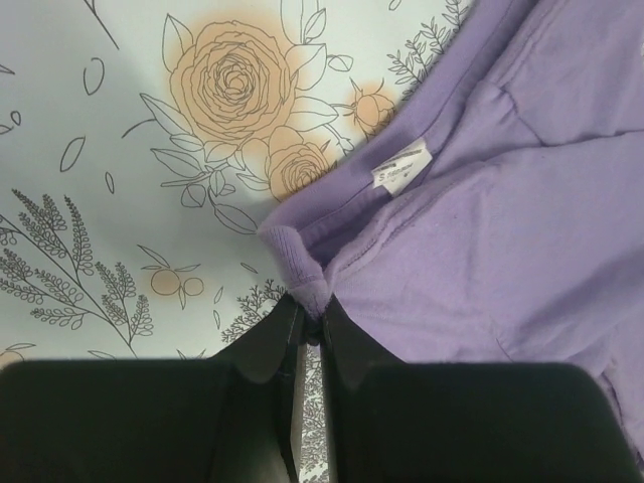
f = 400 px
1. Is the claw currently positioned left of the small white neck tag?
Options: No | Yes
Yes
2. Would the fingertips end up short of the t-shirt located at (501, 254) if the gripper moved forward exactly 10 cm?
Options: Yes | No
No
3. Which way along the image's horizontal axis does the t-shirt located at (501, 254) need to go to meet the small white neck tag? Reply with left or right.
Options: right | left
left
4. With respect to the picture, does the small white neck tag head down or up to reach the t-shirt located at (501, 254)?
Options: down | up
down
